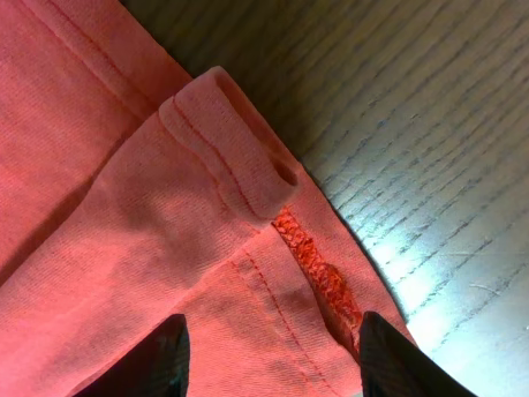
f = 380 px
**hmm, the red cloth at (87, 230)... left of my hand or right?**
left

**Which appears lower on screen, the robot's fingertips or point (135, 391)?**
point (135, 391)

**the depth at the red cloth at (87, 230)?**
113 mm

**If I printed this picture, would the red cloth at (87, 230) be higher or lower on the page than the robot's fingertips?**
higher

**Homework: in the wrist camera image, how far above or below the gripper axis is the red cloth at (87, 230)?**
up 17 mm

